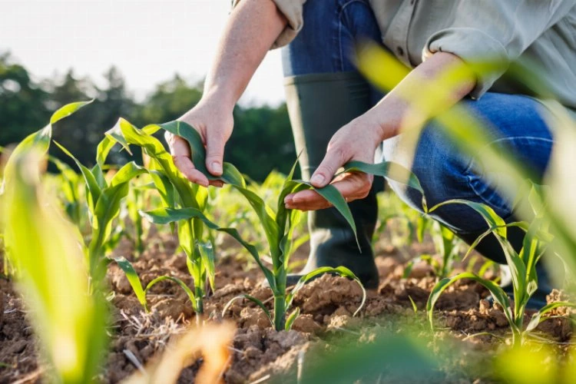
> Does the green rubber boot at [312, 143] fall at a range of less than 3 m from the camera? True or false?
true
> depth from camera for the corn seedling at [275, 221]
1.22 m
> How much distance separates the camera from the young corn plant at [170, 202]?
1.25 m
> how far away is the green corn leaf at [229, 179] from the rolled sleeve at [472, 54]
0.41 m
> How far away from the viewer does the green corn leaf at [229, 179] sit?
1.21 m
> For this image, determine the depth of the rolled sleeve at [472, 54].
1.30 m
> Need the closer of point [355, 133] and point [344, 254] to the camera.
point [355, 133]
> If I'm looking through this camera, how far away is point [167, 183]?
1.25 m
